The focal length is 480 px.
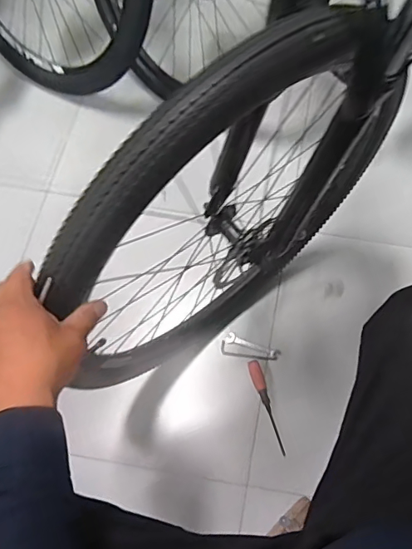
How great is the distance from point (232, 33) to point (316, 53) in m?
0.722

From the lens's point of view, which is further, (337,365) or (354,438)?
(337,365)

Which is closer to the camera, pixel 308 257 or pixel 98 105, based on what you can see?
pixel 308 257

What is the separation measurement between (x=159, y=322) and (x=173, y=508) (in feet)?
1.128

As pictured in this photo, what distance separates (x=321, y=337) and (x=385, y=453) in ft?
1.776

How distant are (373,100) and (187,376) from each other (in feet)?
2.111

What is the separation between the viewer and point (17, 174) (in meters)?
1.309

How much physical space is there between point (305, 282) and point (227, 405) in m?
0.336

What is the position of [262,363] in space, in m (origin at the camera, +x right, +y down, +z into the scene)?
(0.123, 0.193, 1.013)

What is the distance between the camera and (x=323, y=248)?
1.113 metres

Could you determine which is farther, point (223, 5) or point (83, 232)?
point (223, 5)

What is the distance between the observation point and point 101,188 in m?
0.461

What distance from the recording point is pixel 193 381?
3.216 ft

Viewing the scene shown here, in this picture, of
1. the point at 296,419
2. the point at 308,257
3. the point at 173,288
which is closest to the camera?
the point at 173,288

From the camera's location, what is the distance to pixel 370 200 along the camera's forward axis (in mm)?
1207

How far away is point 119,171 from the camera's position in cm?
45.2

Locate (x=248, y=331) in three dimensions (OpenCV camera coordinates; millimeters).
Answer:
(96, 129, 1050)

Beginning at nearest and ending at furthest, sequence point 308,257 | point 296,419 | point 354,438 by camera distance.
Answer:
point 354,438
point 296,419
point 308,257

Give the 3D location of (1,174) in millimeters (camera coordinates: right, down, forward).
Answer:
(-512, -245, 1308)

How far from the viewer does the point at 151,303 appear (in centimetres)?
81.8

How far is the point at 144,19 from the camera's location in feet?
3.809

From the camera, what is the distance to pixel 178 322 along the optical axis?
92.0 centimetres

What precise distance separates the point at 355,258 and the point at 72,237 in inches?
31.74
